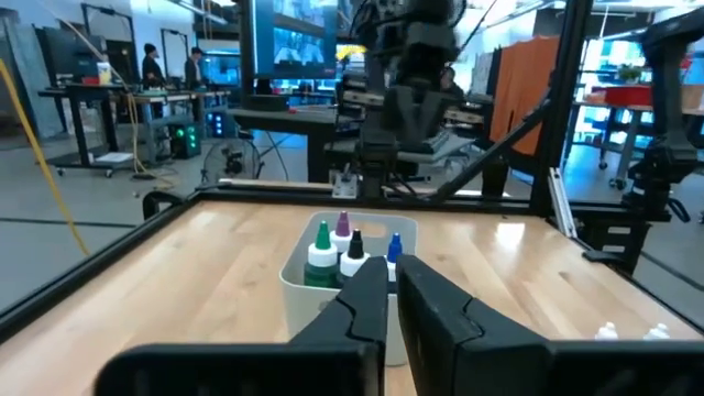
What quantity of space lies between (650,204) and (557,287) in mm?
478

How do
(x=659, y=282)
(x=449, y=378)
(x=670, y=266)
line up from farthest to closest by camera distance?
(x=670, y=266), (x=659, y=282), (x=449, y=378)

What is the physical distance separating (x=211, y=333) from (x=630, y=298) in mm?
517

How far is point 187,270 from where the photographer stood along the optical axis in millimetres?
487

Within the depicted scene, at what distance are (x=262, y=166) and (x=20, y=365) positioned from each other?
3.247m

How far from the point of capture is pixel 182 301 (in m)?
0.417

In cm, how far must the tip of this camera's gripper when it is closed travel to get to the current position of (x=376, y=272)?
1.9

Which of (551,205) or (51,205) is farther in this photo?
(51,205)

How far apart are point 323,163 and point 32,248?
7.531 ft

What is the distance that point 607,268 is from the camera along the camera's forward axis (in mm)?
540

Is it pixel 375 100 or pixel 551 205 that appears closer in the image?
pixel 375 100

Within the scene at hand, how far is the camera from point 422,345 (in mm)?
79

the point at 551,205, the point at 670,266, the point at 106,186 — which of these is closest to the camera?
the point at 551,205

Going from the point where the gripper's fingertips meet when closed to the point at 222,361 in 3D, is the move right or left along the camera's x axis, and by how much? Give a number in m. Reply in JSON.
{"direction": "left", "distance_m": 0.023}

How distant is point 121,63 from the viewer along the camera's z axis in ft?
12.702

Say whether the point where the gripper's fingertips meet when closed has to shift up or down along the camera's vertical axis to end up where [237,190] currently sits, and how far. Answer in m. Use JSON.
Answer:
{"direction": "up", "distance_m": 0.044}

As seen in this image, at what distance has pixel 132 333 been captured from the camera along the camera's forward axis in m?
0.360

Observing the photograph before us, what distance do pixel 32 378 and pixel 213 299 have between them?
166 mm

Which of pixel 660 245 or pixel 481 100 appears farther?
pixel 660 245

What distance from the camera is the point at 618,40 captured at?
430.3 centimetres

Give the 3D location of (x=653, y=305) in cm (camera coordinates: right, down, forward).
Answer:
(38.0, 13.1, 44.7)

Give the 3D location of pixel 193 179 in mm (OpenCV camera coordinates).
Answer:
(-1723, -236, 3782)

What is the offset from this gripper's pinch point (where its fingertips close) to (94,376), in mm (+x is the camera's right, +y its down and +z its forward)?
(-237, 133, 197)

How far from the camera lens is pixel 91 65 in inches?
148.27

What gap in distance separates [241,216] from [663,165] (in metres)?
0.874

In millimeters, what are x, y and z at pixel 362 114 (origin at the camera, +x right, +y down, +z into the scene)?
(9, -109, 445)

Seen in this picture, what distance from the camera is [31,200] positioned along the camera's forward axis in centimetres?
305.5
